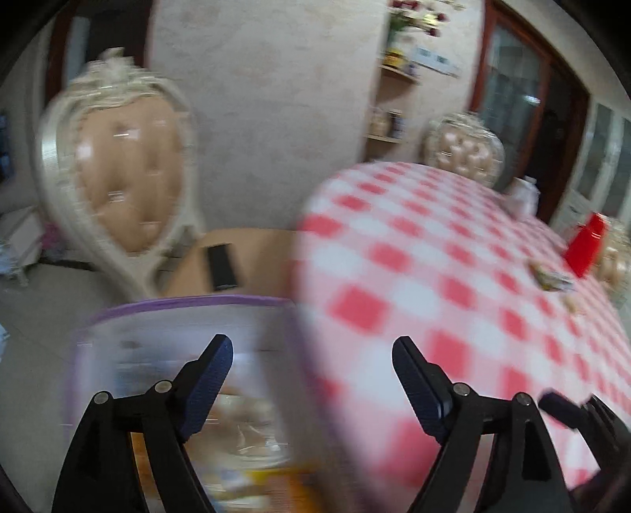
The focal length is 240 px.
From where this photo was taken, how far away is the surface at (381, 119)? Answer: About 95.1 cm from the camera.
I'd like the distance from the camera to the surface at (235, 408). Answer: That's 22.8 cm.
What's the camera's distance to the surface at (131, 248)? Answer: It's 41.8 cm away.
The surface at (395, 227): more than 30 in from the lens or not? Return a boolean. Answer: false
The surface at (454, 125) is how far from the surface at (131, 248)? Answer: Roughly 163.4 cm in a straight line.
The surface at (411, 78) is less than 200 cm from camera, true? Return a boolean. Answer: true
